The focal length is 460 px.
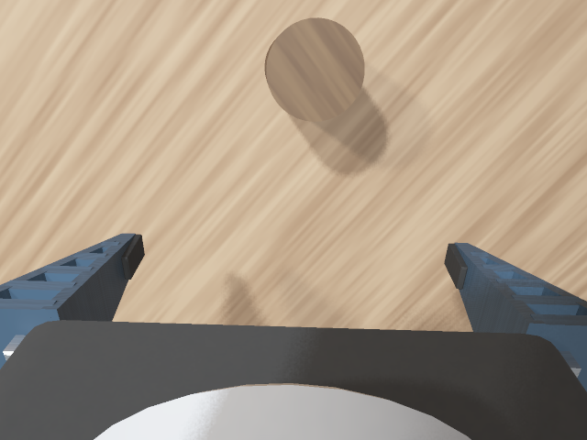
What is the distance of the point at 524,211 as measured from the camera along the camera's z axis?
0.23 m

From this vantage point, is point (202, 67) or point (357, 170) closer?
point (202, 67)

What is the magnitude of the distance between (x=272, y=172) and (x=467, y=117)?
0.09 metres

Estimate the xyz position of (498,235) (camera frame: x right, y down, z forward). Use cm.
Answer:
(10.4, 0.8, 23.4)

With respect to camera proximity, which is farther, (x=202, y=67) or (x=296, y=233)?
(x=296, y=233)

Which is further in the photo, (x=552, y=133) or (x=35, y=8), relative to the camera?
(x=552, y=133)

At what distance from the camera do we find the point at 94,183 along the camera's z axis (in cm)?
21.1

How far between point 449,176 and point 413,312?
0.07 m

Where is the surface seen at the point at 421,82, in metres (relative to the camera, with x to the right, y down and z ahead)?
(0.057, -0.062, 0.206)

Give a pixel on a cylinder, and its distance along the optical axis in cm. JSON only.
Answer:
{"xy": [315, 69], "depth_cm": 15.5}

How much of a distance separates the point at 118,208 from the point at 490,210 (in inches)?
7.10

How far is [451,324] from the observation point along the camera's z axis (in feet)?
0.82

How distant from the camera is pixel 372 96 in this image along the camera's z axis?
20.7 cm

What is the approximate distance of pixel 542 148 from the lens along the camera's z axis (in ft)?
0.72

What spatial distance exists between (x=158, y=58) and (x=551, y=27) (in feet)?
0.56

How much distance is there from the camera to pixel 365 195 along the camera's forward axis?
222mm

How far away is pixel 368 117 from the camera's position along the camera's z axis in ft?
0.69

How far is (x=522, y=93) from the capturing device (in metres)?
0.21
